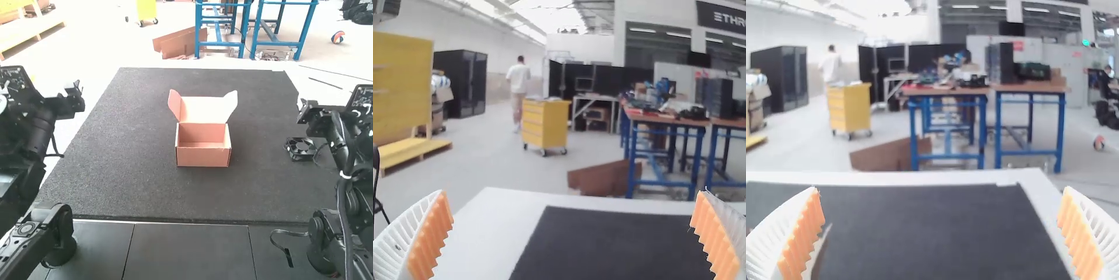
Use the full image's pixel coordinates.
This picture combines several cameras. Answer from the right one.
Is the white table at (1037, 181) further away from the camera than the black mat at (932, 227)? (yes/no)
Yes
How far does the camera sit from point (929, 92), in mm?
Somewhere near 3459mm.
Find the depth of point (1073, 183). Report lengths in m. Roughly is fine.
That's 3.12m.
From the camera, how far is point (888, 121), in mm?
The depth is 6884mm.
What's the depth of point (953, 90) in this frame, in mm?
Looks like 3470mm.
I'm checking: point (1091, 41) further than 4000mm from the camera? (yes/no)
Yes
